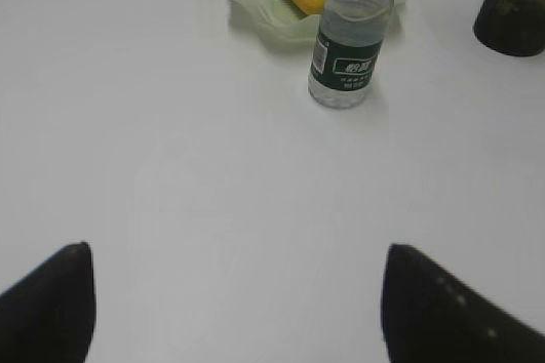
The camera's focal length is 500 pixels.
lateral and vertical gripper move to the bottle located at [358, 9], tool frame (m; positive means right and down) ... [0.103, -0.032]
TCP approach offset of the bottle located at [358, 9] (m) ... 0.322
